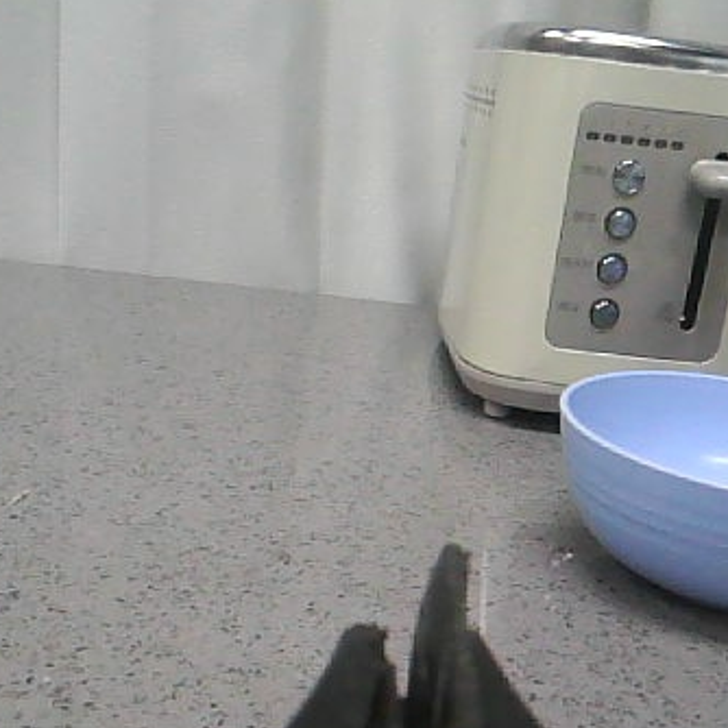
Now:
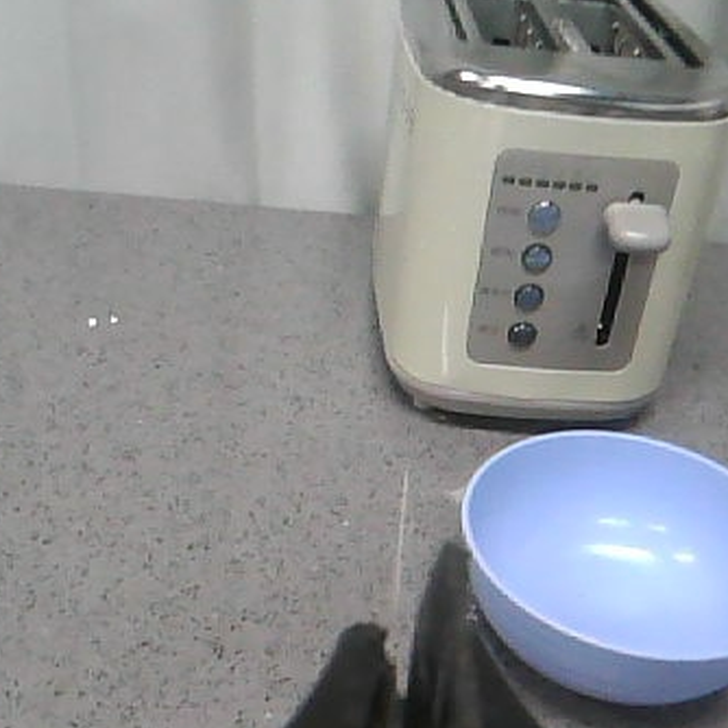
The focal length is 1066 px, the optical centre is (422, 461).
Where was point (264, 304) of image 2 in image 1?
[326, 346]
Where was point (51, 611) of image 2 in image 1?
[99, 516]
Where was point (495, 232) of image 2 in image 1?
[578, 194]
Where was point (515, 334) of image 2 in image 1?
[597, 313]
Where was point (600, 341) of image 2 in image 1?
[686, 324]
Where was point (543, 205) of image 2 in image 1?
[627, 164]
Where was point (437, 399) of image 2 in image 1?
[512, 395]
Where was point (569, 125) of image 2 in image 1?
[656, 76]
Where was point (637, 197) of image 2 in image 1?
[723, 157]
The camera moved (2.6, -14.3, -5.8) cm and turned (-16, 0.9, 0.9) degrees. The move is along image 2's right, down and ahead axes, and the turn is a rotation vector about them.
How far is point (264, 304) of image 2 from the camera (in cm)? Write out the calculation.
Match in image 1: (326, 346)
Lens distortion: small
Corrected for the turn = (326, 346) rotated by (16, -0.9, -0.9) degrees = (297, 28)
Parallax in y = 28 - 304 = -276 px
Pixels from centre = 28 - 461 = -433 px
Depth = (focal length * move down - pixels from centre * move ahead) / parallax = (1066 * (-14.3) - (-433) * (-5.8)) / (-276) = (-15243.8 - 2511.4) / (-276) = -17755.2 / (-276) = 64.3 cm
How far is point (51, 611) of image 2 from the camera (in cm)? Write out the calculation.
Match in image 1: (99, 516)
Lens distortion: small
Corrected for the turn = (99, 516) rotated by (16, -0.9, -0.9) degrees = (71, 219)
Parallax in y = 219 - 611 = -392 px
Pixels from centre = 219 - 461 = -242 px
Depth = (focal length * move down - pixels from centre * move ahead) / parallax = (1066 * (-14.3) - (-242) * (-5.8)) / (-392) = (-15243.8 - 1403.6) / (-392) = -16647.4 / (-392) = 42.5 cm
